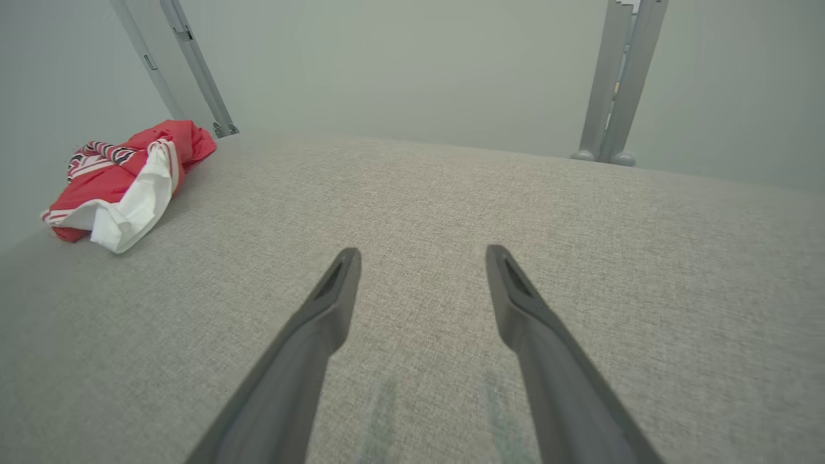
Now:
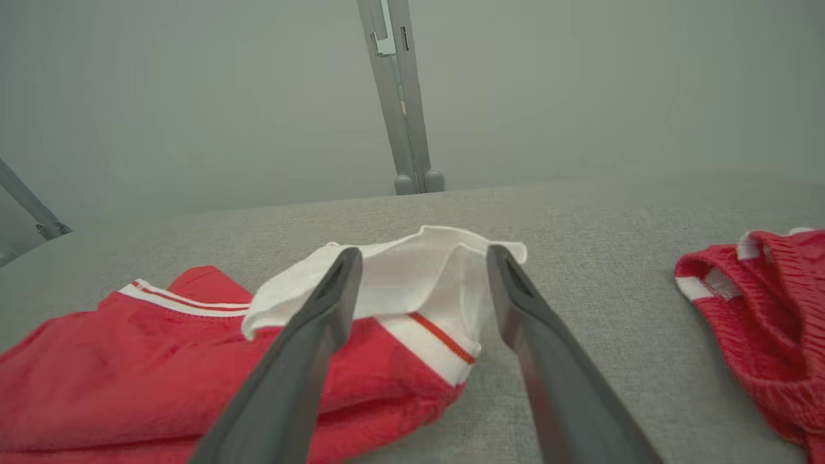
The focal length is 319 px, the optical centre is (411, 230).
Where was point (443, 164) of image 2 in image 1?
[639, 148]
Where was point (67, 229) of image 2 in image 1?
[236, 131]
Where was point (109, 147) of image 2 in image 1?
[295, 62]
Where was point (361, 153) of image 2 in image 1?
[548, 115]
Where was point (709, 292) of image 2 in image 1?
out of view
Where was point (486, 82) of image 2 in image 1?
[751, 59]
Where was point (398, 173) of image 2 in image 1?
[581, 148]
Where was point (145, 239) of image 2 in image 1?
[345, 149]
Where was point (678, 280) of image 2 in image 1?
out of view
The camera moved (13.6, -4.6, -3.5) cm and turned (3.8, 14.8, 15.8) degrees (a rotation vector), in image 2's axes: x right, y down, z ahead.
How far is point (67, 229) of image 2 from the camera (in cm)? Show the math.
Same point in image 1: (236, 131)
Lens distortion: too large to triangulate
Estimated depth ≈ 85.4 cm
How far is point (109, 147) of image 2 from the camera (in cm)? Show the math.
Same point in image 1: (295, 62)
Lens distortion: too large to triangulate
Estimated depth ≈ 68.4 cm
